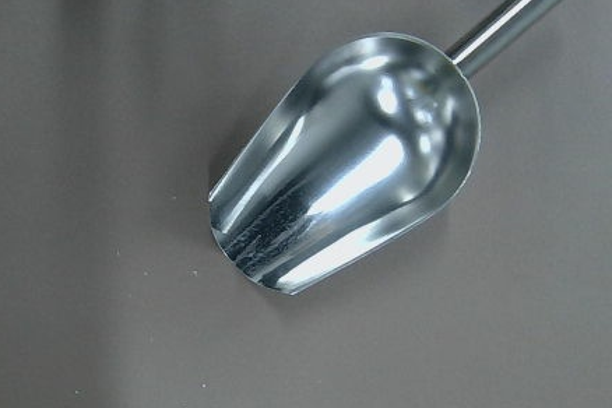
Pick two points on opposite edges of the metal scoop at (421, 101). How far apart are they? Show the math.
Real size ≈ 8.3 cm
Opposite edges: (376, 34), (469, 173)
Size in pixels = √((469 − 376)² + (173 − 34)²) = 167 px
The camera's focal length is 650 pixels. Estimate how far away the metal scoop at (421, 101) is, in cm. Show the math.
Depth = focal length × real size ÷ size in pixels = 650 × 8.3 ÷ 167 = 32.3 cm
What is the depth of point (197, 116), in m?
0.359
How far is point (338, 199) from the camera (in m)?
0.343
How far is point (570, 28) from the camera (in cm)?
36.8
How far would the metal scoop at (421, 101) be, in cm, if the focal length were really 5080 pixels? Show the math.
Depth = focal length × real size ÷ size in pixels = 5080 × 8.3 ÷ 167 = 252.5 cm
